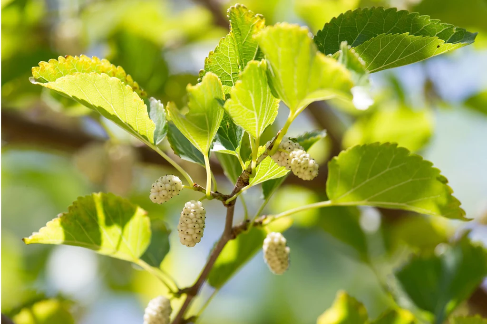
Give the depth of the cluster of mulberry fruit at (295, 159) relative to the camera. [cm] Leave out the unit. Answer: 29.1
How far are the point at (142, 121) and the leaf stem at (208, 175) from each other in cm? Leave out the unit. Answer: 3.7
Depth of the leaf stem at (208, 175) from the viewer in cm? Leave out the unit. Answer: 31.4
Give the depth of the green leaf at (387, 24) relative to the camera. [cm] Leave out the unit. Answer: 30.9
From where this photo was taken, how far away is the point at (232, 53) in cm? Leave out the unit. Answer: 30.8
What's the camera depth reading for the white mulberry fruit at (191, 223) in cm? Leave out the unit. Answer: 29.7
